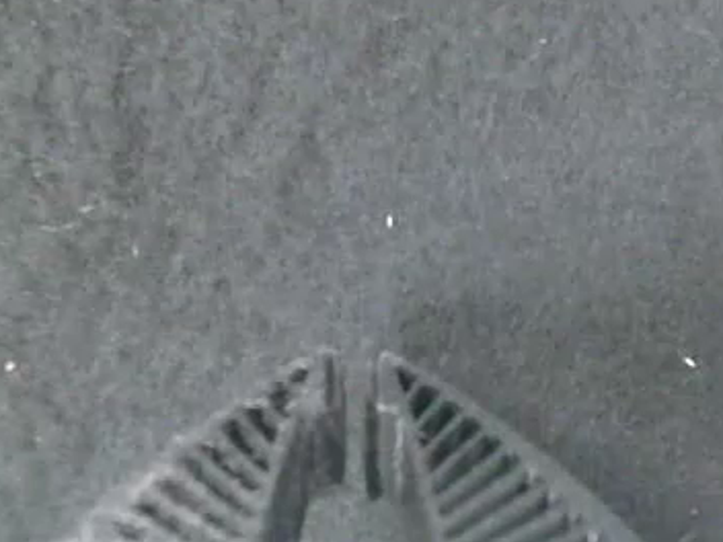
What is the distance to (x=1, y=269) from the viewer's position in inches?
5.72

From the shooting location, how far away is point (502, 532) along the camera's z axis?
0.10m

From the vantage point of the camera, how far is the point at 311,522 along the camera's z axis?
136 millimetres

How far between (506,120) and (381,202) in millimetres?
22

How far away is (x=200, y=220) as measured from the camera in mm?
142

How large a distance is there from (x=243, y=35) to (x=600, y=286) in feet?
0.21

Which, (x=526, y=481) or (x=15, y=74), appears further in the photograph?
(x=15, y=74)

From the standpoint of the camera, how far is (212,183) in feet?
0.47

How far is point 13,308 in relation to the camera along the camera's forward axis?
5.70 inches

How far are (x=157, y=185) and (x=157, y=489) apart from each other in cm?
5.8

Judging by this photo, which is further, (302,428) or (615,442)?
(615,442)

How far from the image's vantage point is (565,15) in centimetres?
13.6

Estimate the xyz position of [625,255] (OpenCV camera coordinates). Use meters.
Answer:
(0.038, -0.002, 0.134)

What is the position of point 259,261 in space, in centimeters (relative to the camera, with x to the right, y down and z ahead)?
(-1.5, -0.1, 14.0)

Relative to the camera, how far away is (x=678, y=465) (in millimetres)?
132

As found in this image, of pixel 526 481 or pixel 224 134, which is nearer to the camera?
pixel 526 481

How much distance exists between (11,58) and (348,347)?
0.07 m

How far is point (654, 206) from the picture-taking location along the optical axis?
0.13 meters

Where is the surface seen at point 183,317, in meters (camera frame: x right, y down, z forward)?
(-0.027, 0.007, 0.141)

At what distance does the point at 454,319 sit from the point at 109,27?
0.07 meters

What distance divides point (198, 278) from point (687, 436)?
0.247ft
